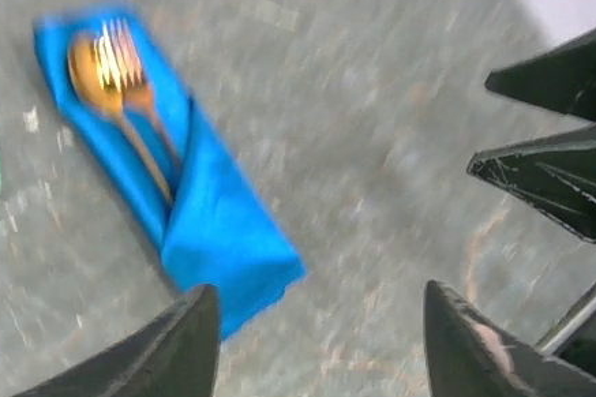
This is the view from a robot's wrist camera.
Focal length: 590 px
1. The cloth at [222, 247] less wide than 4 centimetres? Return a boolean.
false
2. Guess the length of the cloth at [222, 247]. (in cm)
24.4 centimetres
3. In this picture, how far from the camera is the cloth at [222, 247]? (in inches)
16.2 inches
